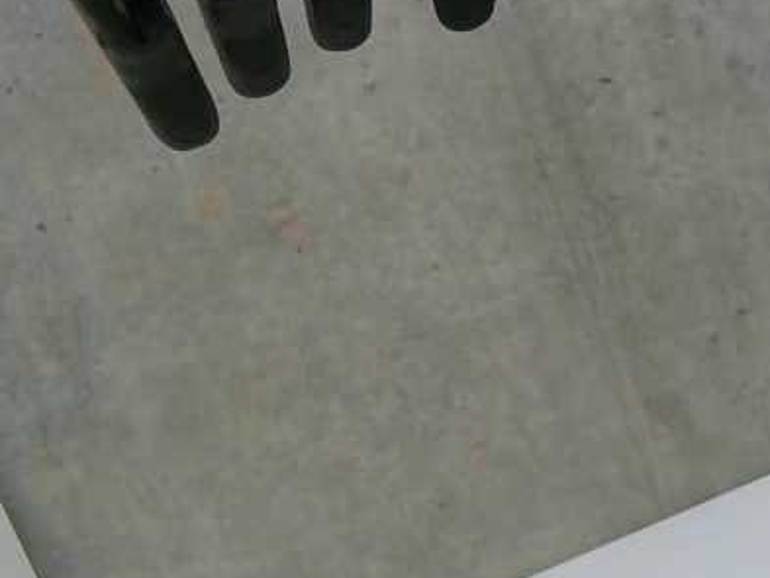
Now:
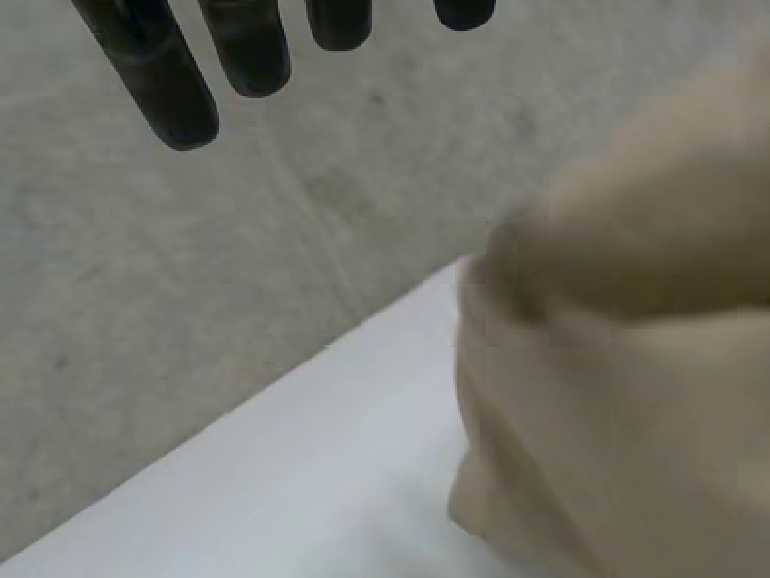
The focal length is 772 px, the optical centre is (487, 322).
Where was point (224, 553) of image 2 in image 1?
out of view
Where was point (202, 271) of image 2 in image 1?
[555, 455]
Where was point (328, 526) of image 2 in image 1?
out of view
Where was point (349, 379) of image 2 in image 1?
[655, 572]
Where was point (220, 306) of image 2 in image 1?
[561, 484]
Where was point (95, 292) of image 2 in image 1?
[477, 459]
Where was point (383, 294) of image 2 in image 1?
[687, 497]
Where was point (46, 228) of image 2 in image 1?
[457, 408]
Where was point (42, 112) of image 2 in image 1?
[473, 327]
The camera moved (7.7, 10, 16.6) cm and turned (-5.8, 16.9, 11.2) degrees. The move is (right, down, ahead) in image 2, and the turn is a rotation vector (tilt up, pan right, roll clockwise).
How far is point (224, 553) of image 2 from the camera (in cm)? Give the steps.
Same point in image 1: out of view, so can't triangulate
Estimated depth ≈ 44.5 cm
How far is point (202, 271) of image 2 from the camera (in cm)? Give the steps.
Same point in image 1: (555, 455)
Lens distortion: small
With the camera's turn undone = (555, 455) rotated by (5.8, -16.9, -11.2) degrees = (344, 384)
Shift in x = 344 − 202 = 142 px
Pixels from centre = 344 − 487 = -143 px
Depth = (focal length × move right − pixels from centre × move ahead) ÷ shift = (772 × 7.7 − (-143) × 16.6) ÷ 142 = (5944.4 − (-2373.8)) ÷ 142 = 8318.2 ÷ 142 = 58.6 cm
